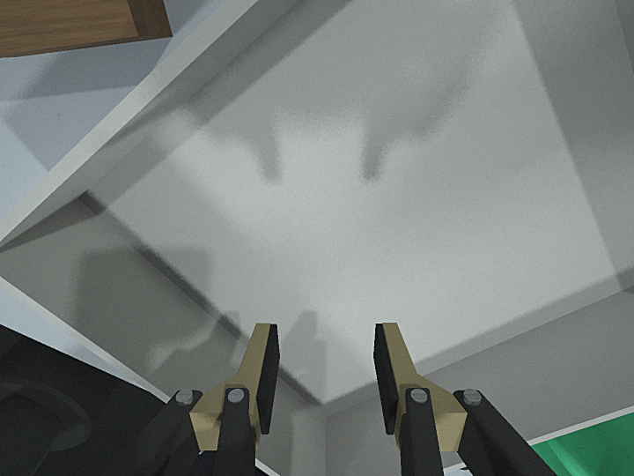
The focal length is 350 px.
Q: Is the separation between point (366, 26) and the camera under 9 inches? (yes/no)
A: yes
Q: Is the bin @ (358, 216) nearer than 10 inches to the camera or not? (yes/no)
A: yes
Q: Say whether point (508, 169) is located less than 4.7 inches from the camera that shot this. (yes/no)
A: no
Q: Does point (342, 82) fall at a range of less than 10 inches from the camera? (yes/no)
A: yes
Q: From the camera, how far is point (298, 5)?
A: Somewhere near 5.8 inches.
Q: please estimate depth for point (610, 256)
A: About 8.1 inches.
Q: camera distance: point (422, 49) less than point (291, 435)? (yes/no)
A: yes
